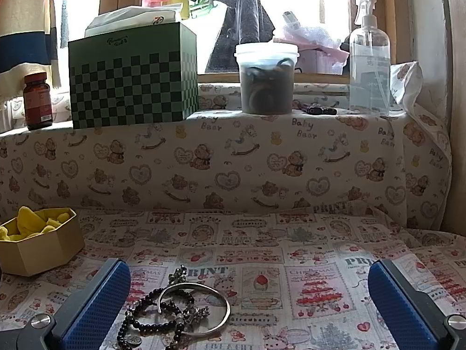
To wedge a folded napkin into the gap between the spray bottle at pixel (370,42) and the brown pill bottle at pixel (36,95), which side of the spray bottle at pixel (370,42) should it go against, from the camera's view: left or right?
Options: right | left
Answer: left
If the camera had to face away from the green checkered box at pixel (139,74), which way would it rotate, right or left?
Options: left | right
Answer: right
Which vertical edge of the picture, right or left, is furthest from the brown pill bottle at pixel (36,95)?
Options: right | left
Answer: right
